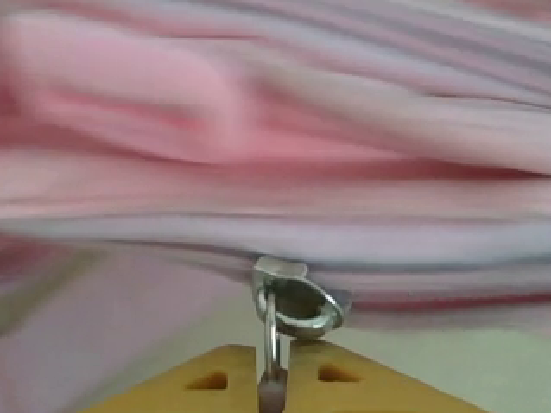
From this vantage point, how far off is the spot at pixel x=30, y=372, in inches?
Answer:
The camera is 7.7 inches from the spot at pixel x=30, y=372.
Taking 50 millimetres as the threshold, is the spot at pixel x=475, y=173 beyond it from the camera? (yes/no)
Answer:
Yes.
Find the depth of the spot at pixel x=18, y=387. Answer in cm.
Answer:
It's roughly 19.4 centimetres from the lens.
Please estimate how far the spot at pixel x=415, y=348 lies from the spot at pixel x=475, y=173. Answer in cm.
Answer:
That's roughly 13.3 centimetres.
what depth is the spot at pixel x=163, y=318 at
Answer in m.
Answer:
The depth is 0.205 metres.
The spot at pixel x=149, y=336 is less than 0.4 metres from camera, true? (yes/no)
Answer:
Yes.
